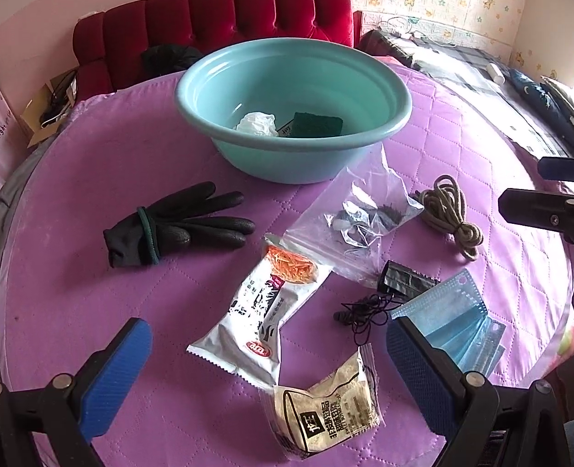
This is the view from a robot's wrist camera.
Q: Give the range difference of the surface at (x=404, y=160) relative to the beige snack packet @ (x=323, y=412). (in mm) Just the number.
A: 175
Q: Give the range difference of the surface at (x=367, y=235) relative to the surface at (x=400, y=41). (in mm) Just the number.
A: -843
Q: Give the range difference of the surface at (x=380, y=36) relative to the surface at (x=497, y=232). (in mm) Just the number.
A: 841
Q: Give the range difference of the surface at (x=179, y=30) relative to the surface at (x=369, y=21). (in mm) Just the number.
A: -271
